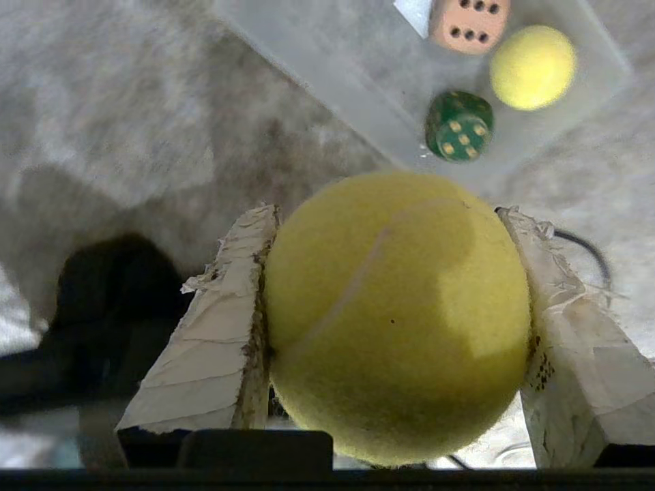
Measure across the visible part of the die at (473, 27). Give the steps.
True size: about 5.8 cm
Edge pixels: (430, 27), (505, 27)
Size in the image = 505 - 430 = 75 px
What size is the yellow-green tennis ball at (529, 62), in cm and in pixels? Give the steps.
True size: about 6.5 cm
Edge pixels: (513, 35), (553, 102)
Size in the image = sqrt((553 - 513)^2 + (102 - 35)^2) = 78 px
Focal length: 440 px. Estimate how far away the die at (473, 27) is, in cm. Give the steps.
Distance from the camera = focal length * true size / size in the image = 440 * 5.8 / 75 = 34.0 cm
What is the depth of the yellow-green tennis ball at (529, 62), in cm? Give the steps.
Distance from the camera = focal length * true size / size in the image = 440 * 6.5 / 78 = 36.7 cm
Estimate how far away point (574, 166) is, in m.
0.488
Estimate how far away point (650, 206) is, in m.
0.530
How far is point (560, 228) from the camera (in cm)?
54.3
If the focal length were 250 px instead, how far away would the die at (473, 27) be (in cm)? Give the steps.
Distance from the camera = focal length * true size / size in the image = 250 * 5.8 / 75 = 19.3 cm
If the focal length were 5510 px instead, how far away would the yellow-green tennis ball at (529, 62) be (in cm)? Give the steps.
Distance from the camera = focal length * true size / size in the image = 5510 * 6.5 / 78 = 459.2 cm
